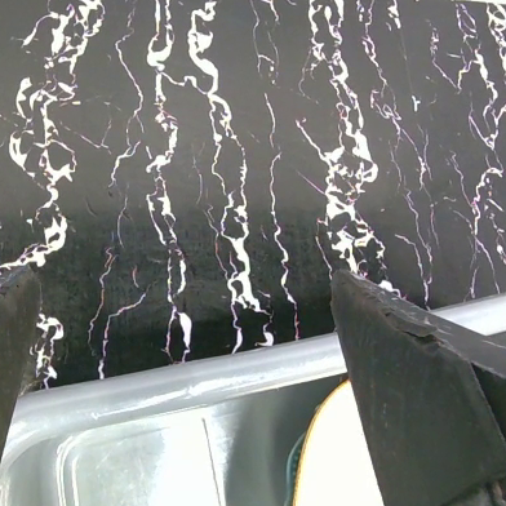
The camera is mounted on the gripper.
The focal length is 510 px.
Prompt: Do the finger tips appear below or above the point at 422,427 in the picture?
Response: above

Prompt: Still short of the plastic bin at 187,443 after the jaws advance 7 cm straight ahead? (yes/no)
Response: no

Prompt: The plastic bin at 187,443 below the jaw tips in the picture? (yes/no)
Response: yes

